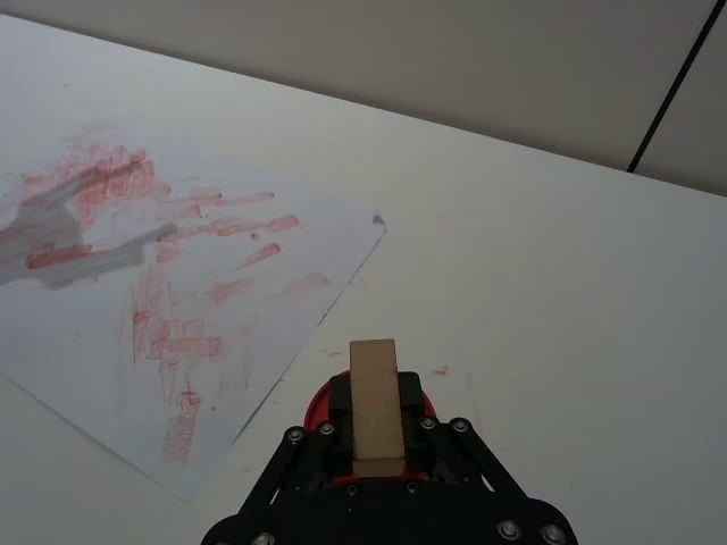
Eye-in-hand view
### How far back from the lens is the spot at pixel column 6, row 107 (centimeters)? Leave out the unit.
41.0

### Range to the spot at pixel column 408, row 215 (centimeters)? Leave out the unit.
32.7

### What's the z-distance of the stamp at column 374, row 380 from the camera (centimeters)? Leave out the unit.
15.6

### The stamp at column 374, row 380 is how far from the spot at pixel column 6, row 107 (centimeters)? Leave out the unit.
46.3

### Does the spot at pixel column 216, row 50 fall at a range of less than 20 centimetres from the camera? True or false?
False

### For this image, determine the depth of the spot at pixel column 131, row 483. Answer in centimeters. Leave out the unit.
21.8

